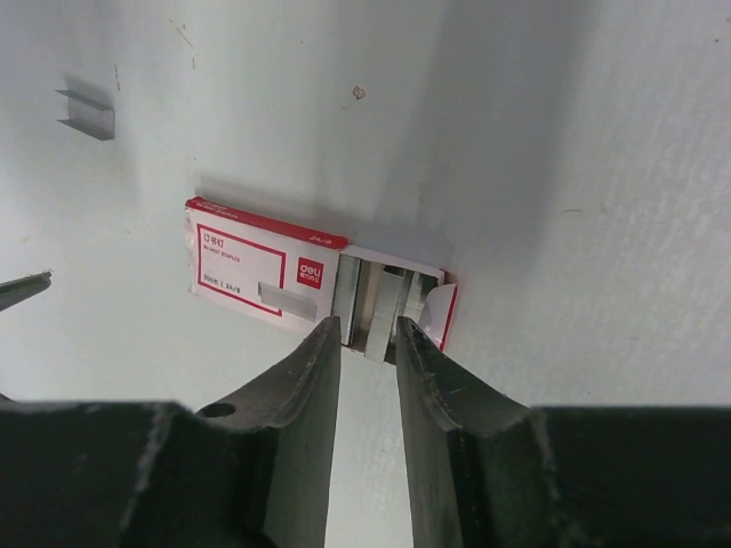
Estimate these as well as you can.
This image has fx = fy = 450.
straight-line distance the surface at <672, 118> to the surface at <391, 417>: 13.4 centimetres
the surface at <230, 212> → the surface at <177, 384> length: 11.0 centimetres
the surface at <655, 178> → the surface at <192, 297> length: 17.7 centimetres
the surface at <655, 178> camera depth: 11.3 centimetres
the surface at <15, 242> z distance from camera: 23.9 centimetres
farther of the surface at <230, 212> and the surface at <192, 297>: the surface at <192, 297>
